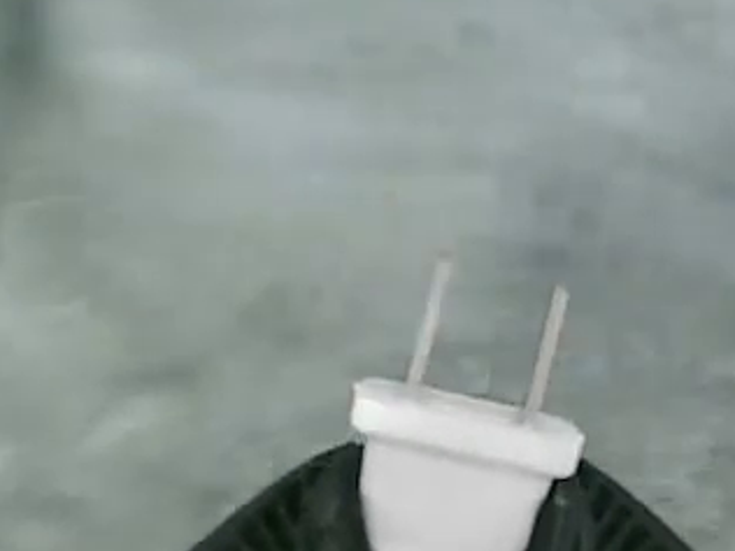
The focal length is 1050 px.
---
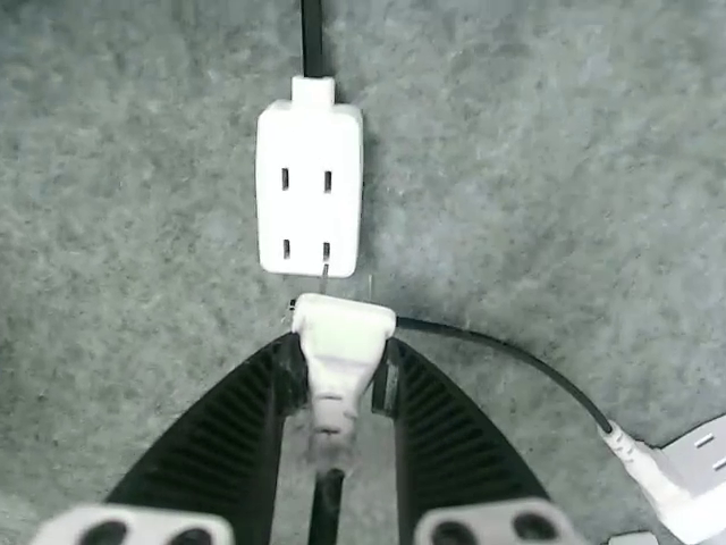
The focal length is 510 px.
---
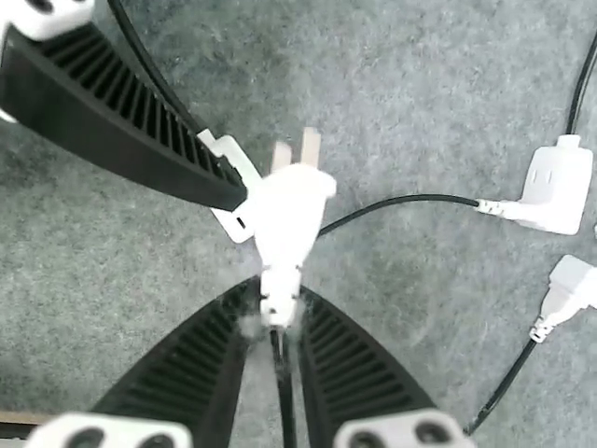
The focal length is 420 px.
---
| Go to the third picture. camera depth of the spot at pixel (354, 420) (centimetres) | 8.2 |
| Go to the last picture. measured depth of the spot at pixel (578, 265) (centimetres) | 26.5 |
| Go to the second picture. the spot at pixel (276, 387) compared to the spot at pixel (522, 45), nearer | spot at pixel (276, 387) |
